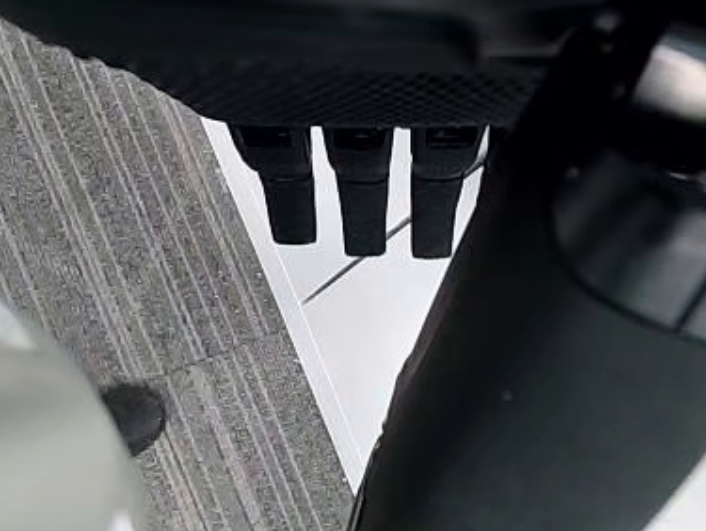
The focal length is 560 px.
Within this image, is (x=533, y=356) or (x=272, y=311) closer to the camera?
(x=533, y=356)

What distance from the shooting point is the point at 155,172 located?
2.198 feet

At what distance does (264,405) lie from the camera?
64.5 cm

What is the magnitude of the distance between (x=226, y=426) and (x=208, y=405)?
31mm

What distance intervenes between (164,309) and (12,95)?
0.277m

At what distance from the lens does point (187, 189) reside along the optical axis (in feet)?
2.218

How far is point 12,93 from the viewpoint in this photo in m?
0.642

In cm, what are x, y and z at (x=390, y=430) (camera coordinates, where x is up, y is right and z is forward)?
(-1.8, 0.4, 5.9)

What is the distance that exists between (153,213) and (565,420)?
2.179 feet

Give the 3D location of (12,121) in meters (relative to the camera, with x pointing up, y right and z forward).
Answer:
(0.152, -0.360, 0.638)

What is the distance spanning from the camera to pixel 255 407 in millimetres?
642

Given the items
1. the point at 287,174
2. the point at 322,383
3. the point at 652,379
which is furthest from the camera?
the point at 322,383

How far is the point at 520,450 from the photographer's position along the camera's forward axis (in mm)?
48

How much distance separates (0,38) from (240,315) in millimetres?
387

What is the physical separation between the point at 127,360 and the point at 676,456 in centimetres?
63.8

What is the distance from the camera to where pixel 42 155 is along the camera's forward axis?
640 mm

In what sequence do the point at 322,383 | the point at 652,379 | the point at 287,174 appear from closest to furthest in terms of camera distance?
the point at 652,379 → the point at 287,174 → the point at 322,383

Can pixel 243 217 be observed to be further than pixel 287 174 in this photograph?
Yes

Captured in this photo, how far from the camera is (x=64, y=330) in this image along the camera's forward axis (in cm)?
60.9

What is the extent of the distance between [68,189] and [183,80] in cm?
64.2

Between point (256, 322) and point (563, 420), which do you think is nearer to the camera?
point (563, 420)

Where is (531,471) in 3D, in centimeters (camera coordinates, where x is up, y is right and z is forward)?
(-1.8, 1.6, 4.8)

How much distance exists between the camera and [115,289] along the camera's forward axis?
2.072 ft
